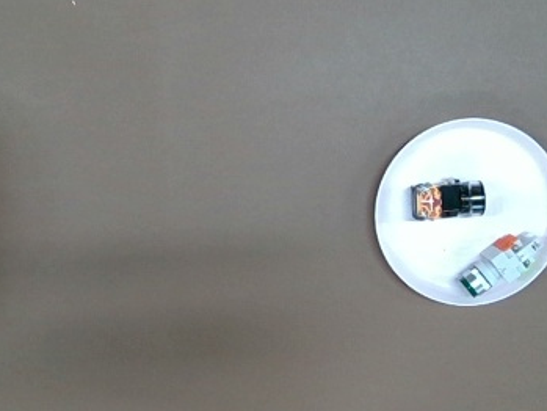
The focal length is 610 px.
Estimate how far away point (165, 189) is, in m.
0.622
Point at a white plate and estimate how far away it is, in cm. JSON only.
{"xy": [428, 254], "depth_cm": 61.4}
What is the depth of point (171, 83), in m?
0.607
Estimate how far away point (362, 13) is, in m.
0.589
